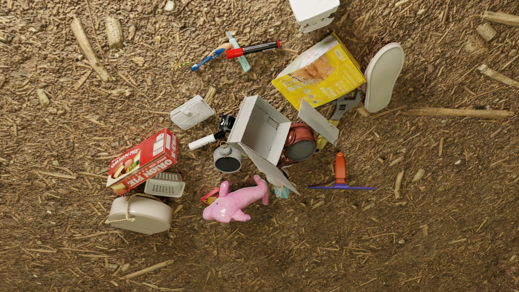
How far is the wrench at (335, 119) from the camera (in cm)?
122.2
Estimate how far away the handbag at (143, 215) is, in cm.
132.7
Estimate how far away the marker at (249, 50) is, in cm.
98.6
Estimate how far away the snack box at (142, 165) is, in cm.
115.8
